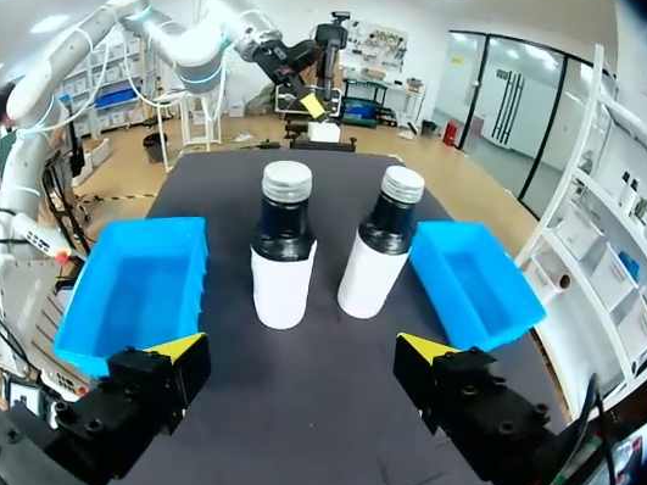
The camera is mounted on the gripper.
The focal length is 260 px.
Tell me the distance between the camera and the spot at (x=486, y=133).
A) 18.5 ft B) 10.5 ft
B
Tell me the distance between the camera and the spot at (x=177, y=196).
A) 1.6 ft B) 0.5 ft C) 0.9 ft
A
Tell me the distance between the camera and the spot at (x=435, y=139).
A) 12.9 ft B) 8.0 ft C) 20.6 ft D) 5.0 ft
A
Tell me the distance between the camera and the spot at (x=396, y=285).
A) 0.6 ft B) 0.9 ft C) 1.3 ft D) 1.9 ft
C
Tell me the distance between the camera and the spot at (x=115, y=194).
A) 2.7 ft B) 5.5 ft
B
